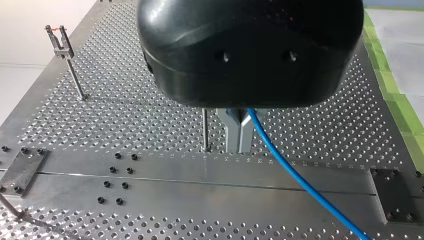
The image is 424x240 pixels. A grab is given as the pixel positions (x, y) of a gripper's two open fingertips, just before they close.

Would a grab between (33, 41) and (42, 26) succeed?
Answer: No

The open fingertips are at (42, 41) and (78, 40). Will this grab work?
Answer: Yes

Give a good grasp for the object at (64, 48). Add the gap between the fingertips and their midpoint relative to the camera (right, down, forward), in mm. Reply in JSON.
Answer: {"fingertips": [[41, 43], [78, 39]], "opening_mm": 65, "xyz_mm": [-287, -162, 564]}

